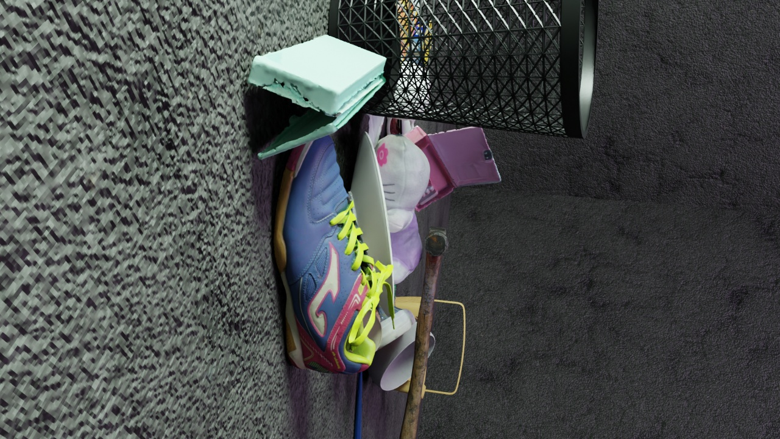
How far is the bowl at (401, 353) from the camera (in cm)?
99.7
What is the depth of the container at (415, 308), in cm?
111.2
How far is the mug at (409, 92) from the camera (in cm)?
86.9
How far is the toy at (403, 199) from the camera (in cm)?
79.1
